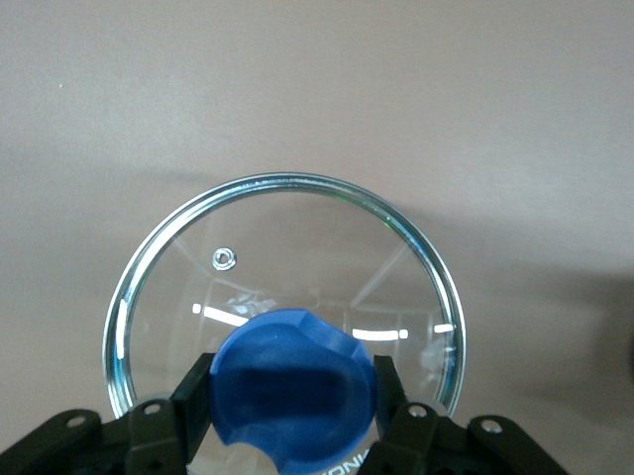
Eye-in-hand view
how far is the point at (330, 21) from the point at (149, 230) in real life
Use cm.
=> 22.1
the depth at the point at (330, 21)? Use cm.
=> 30.0
The point at (333, 249) from the point at (598, 95), distance? Use cm.
=> 26.1
